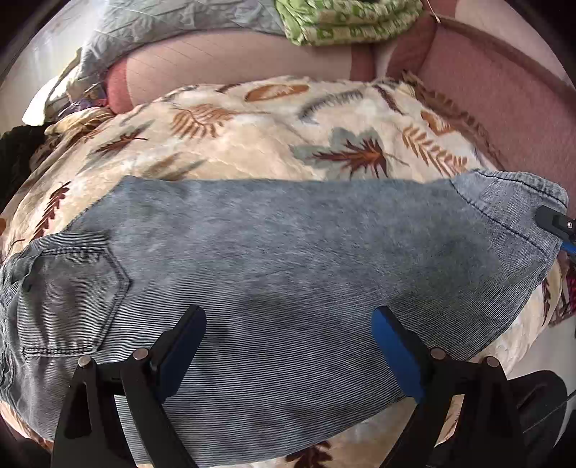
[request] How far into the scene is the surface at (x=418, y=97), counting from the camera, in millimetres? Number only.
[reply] 446
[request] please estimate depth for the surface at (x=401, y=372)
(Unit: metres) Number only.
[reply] 0.070
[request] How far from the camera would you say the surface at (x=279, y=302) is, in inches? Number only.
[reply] 5.2
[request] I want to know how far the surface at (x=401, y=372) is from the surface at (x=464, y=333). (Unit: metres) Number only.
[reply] 0.100
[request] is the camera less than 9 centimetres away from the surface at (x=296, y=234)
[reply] no
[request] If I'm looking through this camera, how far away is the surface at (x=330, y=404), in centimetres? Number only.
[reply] 10.0
